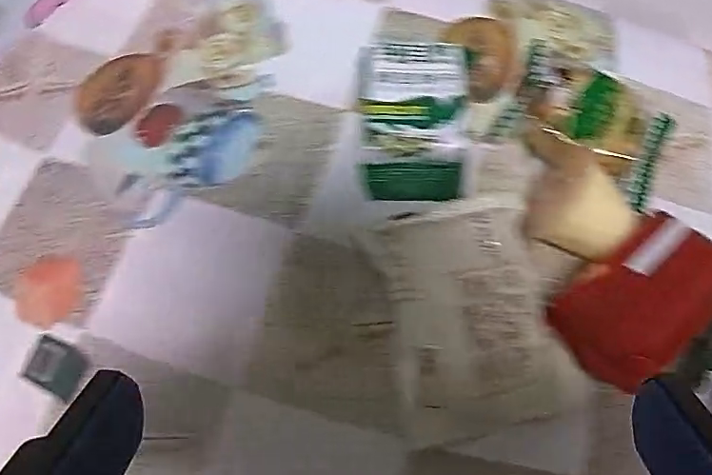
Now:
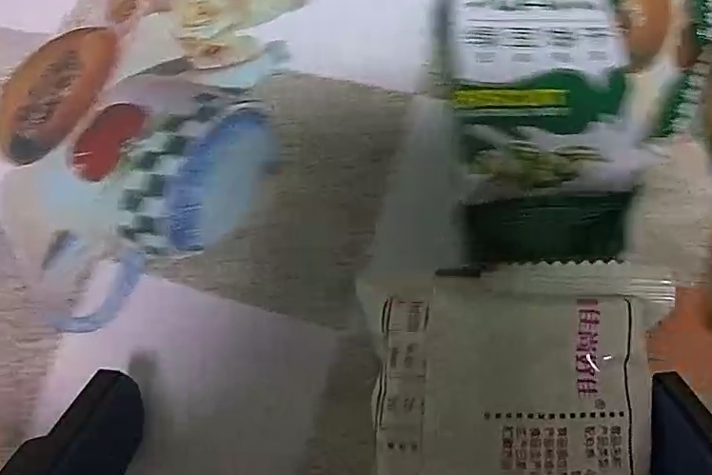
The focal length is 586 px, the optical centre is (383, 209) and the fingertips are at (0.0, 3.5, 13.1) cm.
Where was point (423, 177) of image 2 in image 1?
[348, 151]
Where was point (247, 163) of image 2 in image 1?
[246, 141]
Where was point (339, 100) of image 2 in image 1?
[300, 110]
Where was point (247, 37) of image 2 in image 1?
[248, 70]
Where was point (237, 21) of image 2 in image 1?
[241, 59]
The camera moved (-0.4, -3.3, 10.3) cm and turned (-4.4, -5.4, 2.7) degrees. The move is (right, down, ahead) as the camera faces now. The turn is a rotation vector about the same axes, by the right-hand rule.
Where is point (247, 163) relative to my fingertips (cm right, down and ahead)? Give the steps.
In image 1: (246, 141)
Lens distortion: small
Without the rotation = (246, 141) rotated by (4.4, 5.4, -2.7) degrees = (298, 102)
Parallax in y = 102 - 163 = -61 px
Pixels from centre = 102 - 209 = -107 px
Depth = (focal length * move down - pixels from centre * move ahead) / parallax = (586 * (-3.3) - (-107) * 10.3) / (-61) = (-1933.8 - (-1102.1)) / (-61) = -831.7 / (-61) = 13.6 cm
Right of the camera = (x - centre x) * depth / focal length = (247 - 383) * 13.6 / 586 = -3.2 cm
Down from the camera = (y - centre y) * depth / focal length = (163 - 209) * 13.6 / 586 = -1.1 cm
Offset = (right, down, depth) - fingertips = (-3.2, -1.1, 13.6) - (0.0, 3.5, 13.1) = (-3.2, -4.6, 0.5) cm
Is that point where the fingertips would close? no
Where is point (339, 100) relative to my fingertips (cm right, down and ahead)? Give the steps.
In image 1: (300, 110)
Lens distortion: small
Without the rotation = (300, 110) rotated by (4.4, 5.4, -2.7) degrees = (349, 67)
Parallax in y = 67 - 100 = -33 px
Pixels from centre = 67 - 209 = -142 px
Depth = (focal length * move down - pixels from centre * move ahead) / parallax = (586 * (-3.3) - (-142) * 10.3) / (-33) = (-1933.8 - (-1462.6)) / (-33) = -471.2 / (-33) = 14.3 cm
Right of the camera = (x - centre x) * depth / focal length = (339 - 383) * 14.3 / 586 = -1.1 cm
Down from the camera = (y - centre y) * depth / focal length = (100 - 209) * 14.3 / 586 = -2.7 cm
Offset = (right, down, depth) - fingertips = (-1.1, -2.7, 14.3) - (0.0, 3.5, 13.1) = (-1.1, -6.2, 1.2) cm
Is that point where the fingertips would close? no
